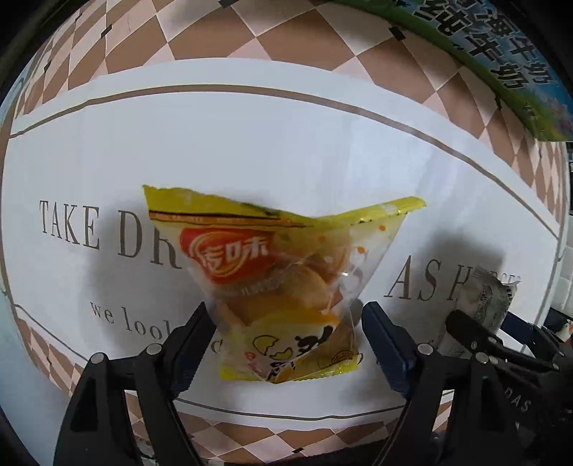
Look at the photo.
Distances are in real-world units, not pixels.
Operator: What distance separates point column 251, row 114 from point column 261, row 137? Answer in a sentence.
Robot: The real-world distance between point column 251, row 114 and point column 261, row 137 is approximately 1.3 cm.
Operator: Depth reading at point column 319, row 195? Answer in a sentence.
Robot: In camera coordinates, point column 319, row 195 has a depth of 10.1 cm.
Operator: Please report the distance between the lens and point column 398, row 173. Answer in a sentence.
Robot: The camera is separated from point column 398, row 173 by 10.2 cm.
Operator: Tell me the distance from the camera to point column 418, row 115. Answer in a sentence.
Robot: Point column 418, row 115 lies at roughly 9.4 cm from the camera.
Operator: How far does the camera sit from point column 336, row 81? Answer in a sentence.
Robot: Point column 336, row 81 lies at roughly 8.7 cm from the camera.
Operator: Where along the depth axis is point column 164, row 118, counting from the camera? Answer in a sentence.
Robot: The range from the camera to point column 164, row 118 is 8.6 cm.
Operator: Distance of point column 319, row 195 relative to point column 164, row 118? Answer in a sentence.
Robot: A straight line from point column 164, row 118 to point column 319, row 195 would be 8.9 cm long.
